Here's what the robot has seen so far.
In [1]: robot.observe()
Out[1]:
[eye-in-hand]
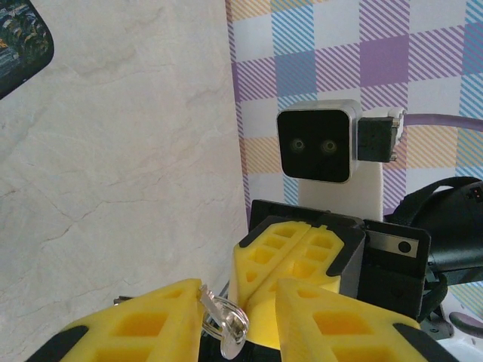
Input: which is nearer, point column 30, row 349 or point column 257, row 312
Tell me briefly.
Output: Point column 257, row 312, it seems.
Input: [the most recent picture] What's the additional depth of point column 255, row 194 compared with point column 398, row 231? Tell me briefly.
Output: That's about 59.4 centimeters.
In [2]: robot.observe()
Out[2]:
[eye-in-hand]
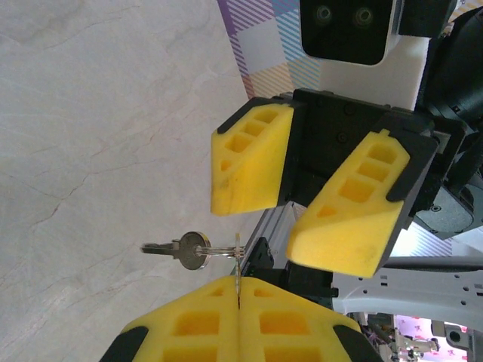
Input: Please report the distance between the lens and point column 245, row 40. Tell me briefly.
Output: Point column 245, row 40 sits about 62.9 centimeters away.
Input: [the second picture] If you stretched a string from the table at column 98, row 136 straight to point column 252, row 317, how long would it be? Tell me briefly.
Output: About 27.1 centimeters apart.
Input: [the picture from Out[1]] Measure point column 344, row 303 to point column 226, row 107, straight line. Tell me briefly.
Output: The distance is about 54.2 centimeters.
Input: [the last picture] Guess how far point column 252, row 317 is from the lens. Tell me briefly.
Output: I'd say 6.6 centimeters.
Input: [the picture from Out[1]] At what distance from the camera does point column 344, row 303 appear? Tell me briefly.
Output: Point column 344, row 303 sits about 7.3 centimeters away.
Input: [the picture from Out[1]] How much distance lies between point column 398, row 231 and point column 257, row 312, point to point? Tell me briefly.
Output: About 9.7 centimeters.
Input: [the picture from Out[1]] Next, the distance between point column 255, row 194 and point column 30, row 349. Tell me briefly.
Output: About 57.8 centimeters.
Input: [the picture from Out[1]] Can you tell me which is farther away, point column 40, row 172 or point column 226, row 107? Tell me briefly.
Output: The farther one is point column 226, row 107.
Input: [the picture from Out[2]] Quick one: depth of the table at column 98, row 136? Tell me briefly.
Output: Somewhere near 28.7 centimeters.
